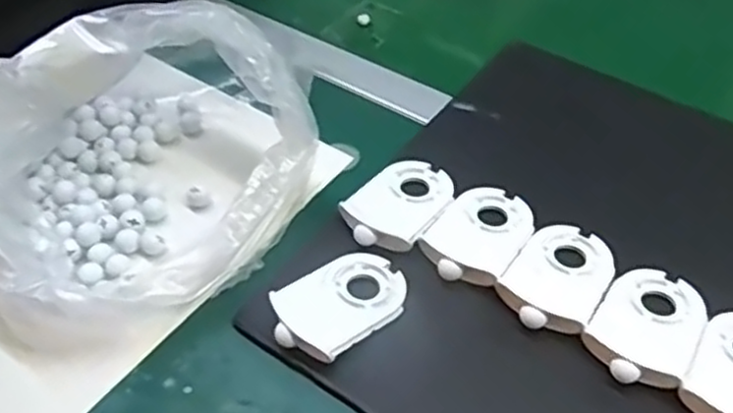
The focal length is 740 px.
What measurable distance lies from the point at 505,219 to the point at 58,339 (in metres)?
0.294

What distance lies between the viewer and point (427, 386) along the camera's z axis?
0.452m

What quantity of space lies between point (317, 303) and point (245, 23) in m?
0.183

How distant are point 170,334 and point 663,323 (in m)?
0.302

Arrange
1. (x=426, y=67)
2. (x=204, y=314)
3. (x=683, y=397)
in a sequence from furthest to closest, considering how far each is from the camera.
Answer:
(x=426, y=67) > (x=204, y=314) > (x=683, y=397)

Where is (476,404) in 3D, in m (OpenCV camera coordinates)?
(0.066, 0.119, 0.448)

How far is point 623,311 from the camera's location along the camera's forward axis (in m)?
0.454

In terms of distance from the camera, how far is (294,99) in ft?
1.567

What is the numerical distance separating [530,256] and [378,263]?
99 millimetres

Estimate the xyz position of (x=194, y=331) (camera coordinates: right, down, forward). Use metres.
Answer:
(-0.109, 0.079, 0.468)

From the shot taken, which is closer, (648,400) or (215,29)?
(648,400)

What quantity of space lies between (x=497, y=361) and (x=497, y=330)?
0.061 feet

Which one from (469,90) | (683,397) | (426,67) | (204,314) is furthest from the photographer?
(426,67)

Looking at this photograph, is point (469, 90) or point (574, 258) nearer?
point (574, 258)

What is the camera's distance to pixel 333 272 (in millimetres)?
475

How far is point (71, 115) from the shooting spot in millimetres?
554

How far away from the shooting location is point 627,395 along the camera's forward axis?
43.0 centimetres

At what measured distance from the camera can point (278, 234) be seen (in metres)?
0.508

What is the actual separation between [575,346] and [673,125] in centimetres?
23.0

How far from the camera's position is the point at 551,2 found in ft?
2.943

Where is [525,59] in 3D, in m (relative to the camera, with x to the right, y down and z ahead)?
(0.130, -0.121, 0.610)

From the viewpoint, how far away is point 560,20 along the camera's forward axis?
0.918 meters

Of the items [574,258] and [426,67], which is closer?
[574,258]
